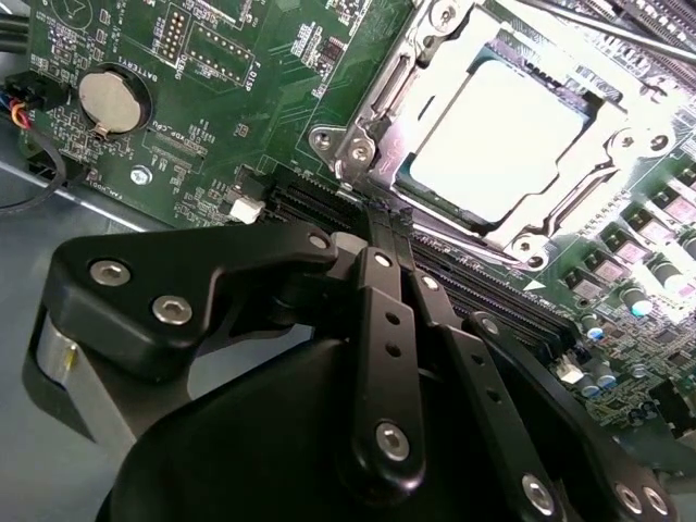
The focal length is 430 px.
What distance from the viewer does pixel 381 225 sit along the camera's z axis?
0.469 feet

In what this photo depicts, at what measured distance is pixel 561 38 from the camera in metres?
0.121

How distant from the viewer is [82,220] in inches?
6.11

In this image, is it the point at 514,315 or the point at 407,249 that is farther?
the point at 514,315

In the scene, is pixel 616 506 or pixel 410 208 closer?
pixel 616 506

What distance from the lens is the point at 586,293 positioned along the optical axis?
0.544ft

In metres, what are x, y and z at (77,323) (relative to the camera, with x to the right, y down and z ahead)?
(-0.042, 0.010, 0.068)

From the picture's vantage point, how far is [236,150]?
0.151m

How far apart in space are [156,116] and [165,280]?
9.3cm

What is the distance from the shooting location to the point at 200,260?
8.5 cm

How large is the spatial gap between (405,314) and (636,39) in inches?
4.12

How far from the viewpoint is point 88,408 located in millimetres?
69

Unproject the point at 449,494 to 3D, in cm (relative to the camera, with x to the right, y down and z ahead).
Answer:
(1.6, 3.7, 6.7)

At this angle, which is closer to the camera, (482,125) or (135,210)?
(482,125)

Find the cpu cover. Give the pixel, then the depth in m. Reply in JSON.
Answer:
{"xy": [435, 60], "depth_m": 0.123}

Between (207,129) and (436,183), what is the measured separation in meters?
0.080

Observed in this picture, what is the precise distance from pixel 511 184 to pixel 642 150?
0.140 feet

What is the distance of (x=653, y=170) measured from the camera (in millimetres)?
143
